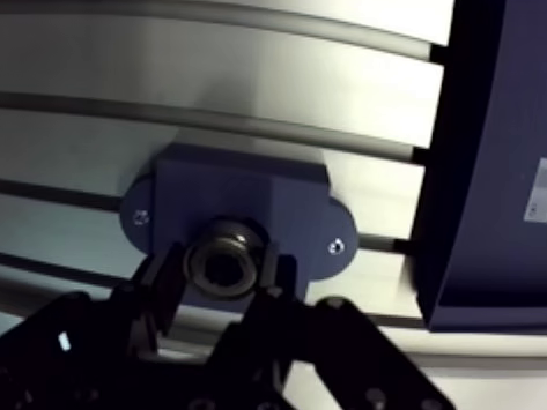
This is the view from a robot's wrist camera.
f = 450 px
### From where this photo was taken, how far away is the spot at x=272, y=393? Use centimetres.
8.8

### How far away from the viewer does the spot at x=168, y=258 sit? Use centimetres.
16.1

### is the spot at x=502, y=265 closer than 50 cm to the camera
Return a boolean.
true

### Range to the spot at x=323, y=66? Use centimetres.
18.8

